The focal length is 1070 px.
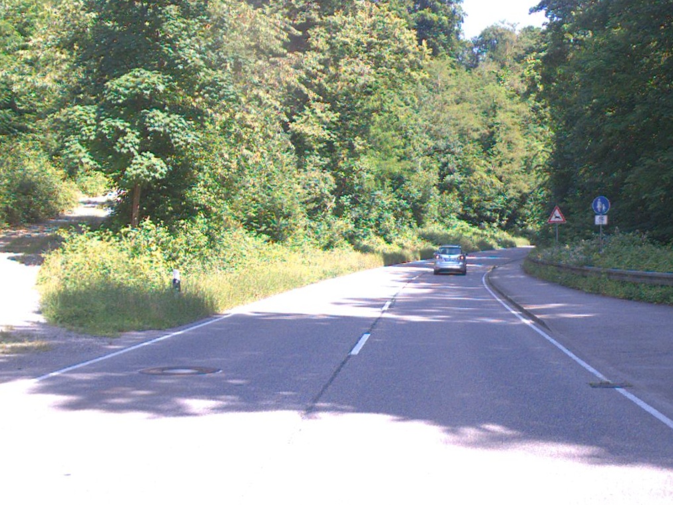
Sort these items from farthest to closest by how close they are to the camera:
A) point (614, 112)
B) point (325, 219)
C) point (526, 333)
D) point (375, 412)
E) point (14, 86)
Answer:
point (325, 219)
point (614, 112)
point (14, 86)
point (526, 333)
point (375, 412)

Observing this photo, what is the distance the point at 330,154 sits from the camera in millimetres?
69379

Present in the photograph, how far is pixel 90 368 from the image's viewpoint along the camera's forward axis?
1434 cm

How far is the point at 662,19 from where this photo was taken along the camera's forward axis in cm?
3951

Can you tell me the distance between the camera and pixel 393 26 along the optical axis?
63.0 metres

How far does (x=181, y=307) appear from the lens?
23.2 m

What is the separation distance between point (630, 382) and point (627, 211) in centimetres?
4244

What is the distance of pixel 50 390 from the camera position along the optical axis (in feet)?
39.6

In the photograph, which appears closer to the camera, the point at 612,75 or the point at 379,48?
the point at 612,75

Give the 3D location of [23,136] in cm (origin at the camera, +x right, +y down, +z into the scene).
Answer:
(-1277, -451, 4571)

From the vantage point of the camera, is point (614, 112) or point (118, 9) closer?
point (118, 9)

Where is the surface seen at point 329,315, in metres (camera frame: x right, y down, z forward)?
(-0.15, 1.42, 25.50)

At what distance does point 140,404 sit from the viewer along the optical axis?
435 inches

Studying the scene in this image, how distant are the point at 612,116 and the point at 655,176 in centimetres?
1098

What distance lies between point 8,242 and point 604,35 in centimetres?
2399

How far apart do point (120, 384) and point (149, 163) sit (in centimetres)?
1558

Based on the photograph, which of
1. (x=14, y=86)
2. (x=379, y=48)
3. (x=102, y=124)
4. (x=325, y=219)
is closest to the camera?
(x=102, y=124)

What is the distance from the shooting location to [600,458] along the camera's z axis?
8.16 metres

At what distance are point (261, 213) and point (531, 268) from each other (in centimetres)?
1395

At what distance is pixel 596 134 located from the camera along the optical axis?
48.5m

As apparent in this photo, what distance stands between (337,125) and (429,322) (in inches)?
1778

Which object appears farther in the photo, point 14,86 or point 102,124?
point 14,86

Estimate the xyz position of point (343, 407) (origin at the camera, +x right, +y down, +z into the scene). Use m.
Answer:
(0.07, 1.48, 10.81)
